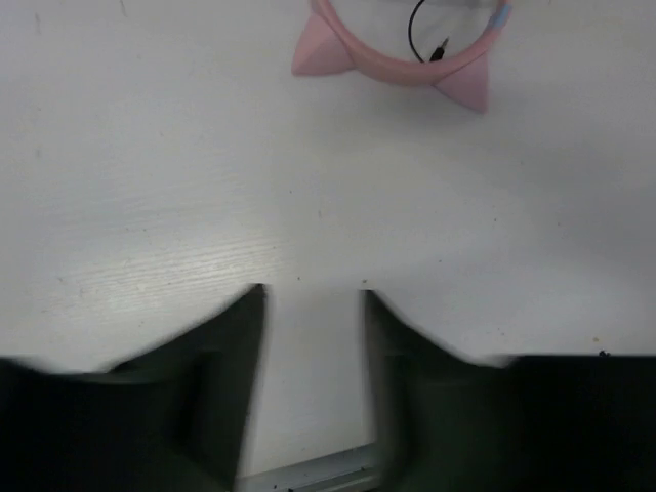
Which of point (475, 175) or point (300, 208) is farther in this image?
point (475, 175)

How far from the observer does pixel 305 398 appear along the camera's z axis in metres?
0.308

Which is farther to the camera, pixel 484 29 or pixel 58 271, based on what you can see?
pixel 484 29

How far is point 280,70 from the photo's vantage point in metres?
0.330

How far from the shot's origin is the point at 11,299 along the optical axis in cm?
28.6

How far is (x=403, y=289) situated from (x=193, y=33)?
10.56 inches

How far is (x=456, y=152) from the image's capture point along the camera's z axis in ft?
1.129

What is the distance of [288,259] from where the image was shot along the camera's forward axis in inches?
12.43

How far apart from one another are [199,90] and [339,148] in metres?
0.121

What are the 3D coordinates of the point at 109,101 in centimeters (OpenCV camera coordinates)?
(-17.0, -11.4, 30.9)

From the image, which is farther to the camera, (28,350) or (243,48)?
(243,48)

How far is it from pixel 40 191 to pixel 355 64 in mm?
262

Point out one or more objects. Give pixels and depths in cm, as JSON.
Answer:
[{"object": "headband", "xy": [390, 67], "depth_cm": 31.7}]

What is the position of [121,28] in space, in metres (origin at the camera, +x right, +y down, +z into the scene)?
(-0.164, -0.176, 0.316)

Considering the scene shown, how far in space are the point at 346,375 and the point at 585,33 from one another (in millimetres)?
383

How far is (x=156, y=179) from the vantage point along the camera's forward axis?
308mm

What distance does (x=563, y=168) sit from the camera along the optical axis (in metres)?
0.357

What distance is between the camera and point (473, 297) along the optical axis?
13.12 inches
